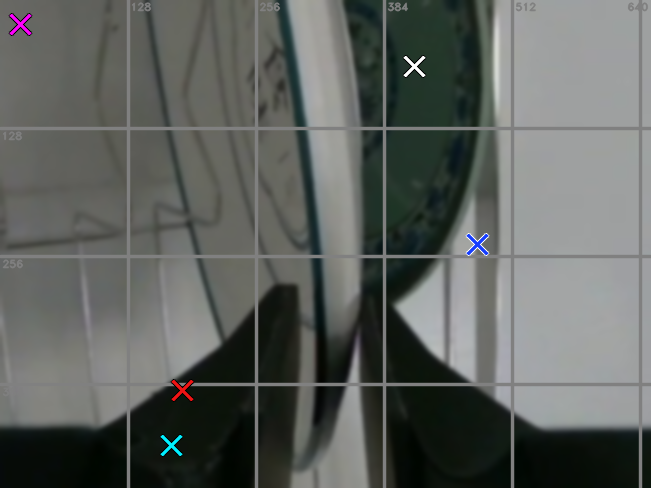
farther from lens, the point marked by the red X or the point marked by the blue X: the point marked by the blue X
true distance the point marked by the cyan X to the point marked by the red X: 2 centimetres
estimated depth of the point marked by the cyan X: 7 centimetres
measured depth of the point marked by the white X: 19 centimetres
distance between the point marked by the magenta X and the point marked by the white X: 17 centimetres
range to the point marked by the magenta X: 27 centimetres
